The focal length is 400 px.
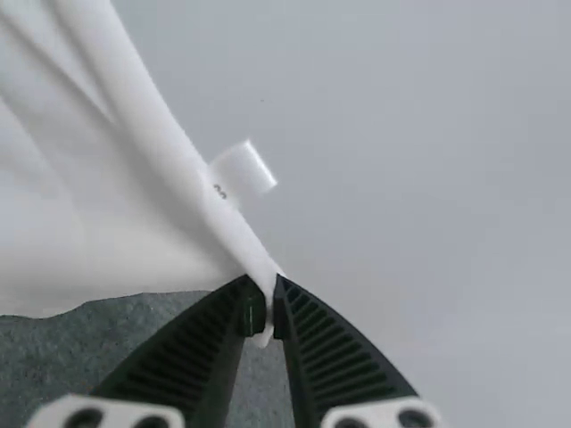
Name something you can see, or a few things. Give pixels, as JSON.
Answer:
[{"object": "white shirt", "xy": [98, 195]}, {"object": "small sewn label", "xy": [243, 168]}]

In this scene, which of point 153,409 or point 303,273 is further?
point 303,273

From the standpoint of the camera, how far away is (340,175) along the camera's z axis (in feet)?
1.48

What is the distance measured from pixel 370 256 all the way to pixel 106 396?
461 millimetres

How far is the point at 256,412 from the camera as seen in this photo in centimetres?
45.5

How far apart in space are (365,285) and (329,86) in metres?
0.28

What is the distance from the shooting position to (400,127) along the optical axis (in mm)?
410

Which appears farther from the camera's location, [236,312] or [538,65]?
[538,65]

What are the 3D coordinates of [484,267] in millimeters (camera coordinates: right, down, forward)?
(235, 65, 502)

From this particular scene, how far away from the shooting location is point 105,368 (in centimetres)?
30.9

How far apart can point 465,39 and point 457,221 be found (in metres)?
0.20

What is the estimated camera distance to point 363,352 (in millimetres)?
94

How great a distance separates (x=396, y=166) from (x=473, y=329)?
0.28 metres

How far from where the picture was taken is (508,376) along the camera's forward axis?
1.706ft

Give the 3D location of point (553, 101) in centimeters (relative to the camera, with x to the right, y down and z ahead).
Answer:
(24.0, -10.5, 37.3)

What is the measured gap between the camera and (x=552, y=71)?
0.36 m

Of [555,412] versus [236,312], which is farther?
[555,412]

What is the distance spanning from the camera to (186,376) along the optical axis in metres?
0.09
